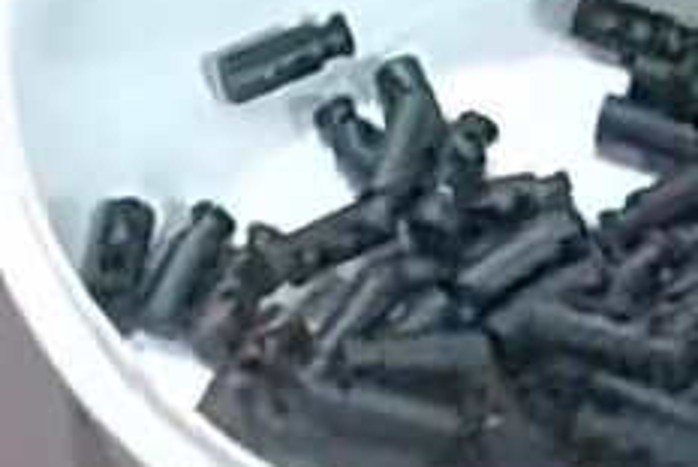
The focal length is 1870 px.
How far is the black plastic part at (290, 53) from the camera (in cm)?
33.7
